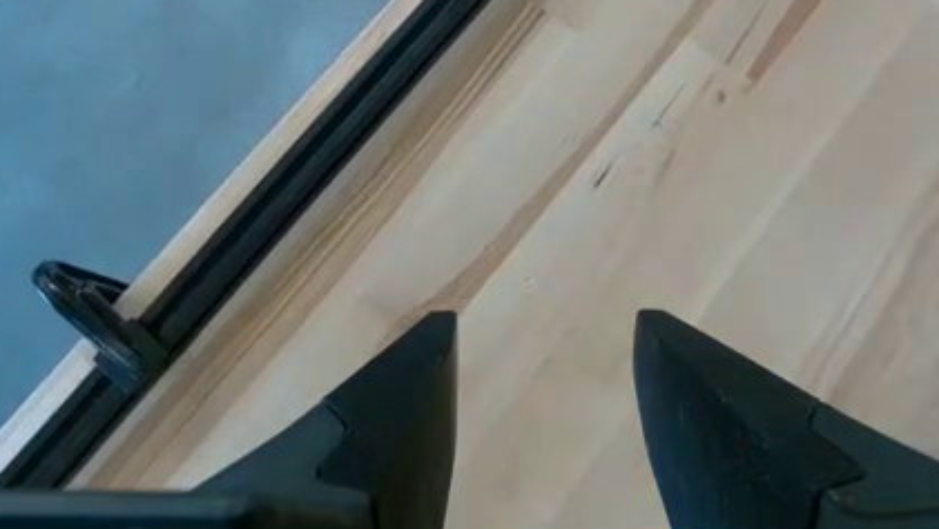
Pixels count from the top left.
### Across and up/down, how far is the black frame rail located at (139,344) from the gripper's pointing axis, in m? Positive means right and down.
(-0.169, 0.109)

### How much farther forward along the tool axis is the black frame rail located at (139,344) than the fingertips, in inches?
7.5

